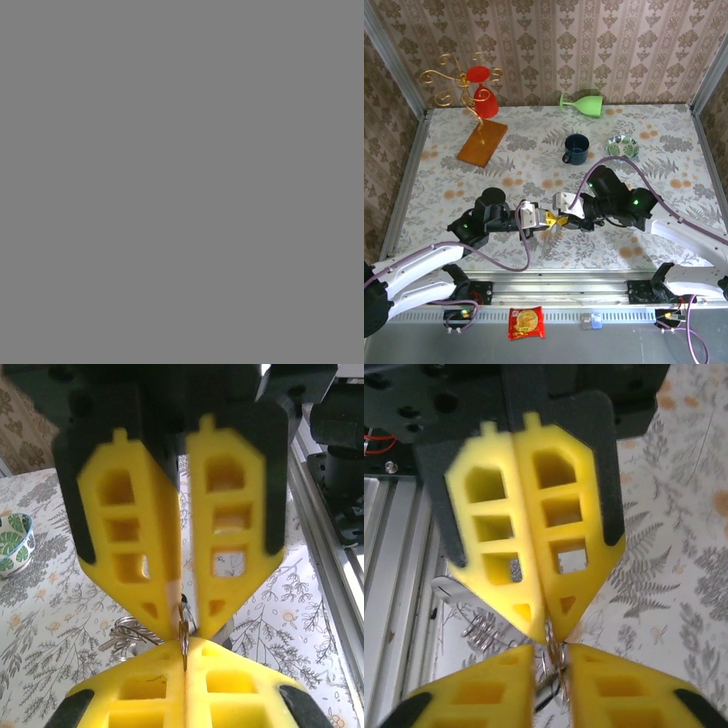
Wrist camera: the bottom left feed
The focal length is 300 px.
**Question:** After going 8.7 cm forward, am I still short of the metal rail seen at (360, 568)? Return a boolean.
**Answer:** True

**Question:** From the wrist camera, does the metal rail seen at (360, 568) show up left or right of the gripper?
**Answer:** Right.

